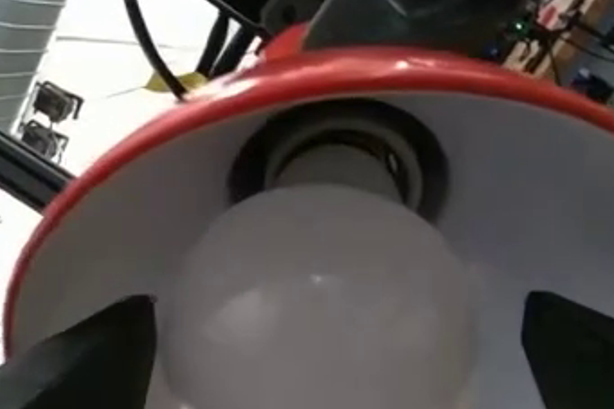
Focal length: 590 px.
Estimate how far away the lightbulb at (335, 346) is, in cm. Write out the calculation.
Physical size ≈ 5.3 cm
Opposite edges: (161, 346), (474, 346)
Size in pixels = 474 − 161 = 313 px
Distance from the camera = focal length × physical size / size in pixels = 590 × 5.3 / 313 = 10.0 cm
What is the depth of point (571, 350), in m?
0.097
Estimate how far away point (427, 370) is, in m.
0.092
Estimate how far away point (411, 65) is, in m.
0.076
